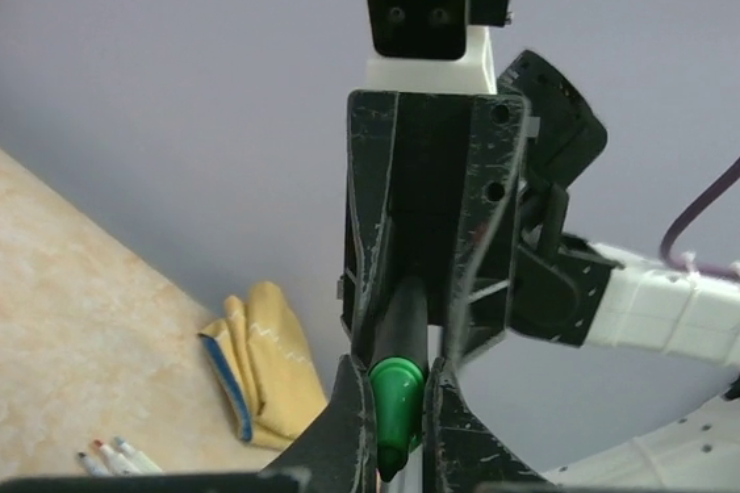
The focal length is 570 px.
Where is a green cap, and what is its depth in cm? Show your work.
Position in the image: (396, 375)
Endpoints: (395, 356), (404, 465)
Span in the image = √((404 - 395)² + (465 - 356)²) = 109 px
True span ≈ 2.6 cm
Depth = focal length · true span / span in the image = 570 · 2.6 / 109 = 13.6 cm
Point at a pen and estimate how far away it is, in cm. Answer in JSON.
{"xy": [137, 455], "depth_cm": 42.4}
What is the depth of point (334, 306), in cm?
73.8
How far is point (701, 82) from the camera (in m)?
0.624
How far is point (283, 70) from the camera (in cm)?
65.7
